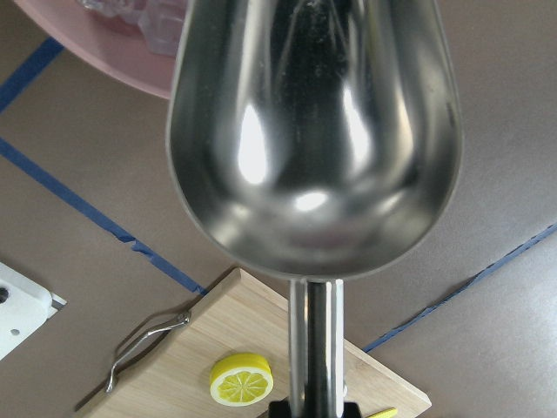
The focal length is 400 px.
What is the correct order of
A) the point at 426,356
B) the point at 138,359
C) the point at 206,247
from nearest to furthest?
the point at 206,247, the point at 138,359, the point at 426,356

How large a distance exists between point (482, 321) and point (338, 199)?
41.1cm

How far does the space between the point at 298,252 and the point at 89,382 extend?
0.356m

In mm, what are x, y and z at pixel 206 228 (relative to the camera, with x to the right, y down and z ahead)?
(-23, 7, 127)

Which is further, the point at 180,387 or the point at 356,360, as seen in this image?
the point at 356,360

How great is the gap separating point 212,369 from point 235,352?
2.7 cm

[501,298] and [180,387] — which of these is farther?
[501,298]

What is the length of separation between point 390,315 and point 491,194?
154mm

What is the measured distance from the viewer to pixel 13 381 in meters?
0.364

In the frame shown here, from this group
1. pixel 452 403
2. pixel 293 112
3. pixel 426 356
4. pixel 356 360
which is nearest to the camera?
pixel 293 112

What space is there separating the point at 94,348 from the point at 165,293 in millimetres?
89

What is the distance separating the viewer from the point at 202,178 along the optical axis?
0.125 metres

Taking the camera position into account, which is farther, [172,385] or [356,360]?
[356,360]

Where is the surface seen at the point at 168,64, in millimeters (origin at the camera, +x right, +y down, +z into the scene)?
(-53, -68, 191)

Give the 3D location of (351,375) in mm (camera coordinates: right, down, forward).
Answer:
(76, 178, 427)

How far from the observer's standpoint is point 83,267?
31.8cm

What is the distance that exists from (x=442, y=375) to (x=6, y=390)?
18.40 inches

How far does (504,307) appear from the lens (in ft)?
1.460

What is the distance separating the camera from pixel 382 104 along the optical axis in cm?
12.2

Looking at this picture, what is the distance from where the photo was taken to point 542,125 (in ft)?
1.086

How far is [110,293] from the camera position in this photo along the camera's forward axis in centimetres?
33.5

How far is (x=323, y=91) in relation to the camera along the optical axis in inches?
4.70

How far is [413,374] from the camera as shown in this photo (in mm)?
476
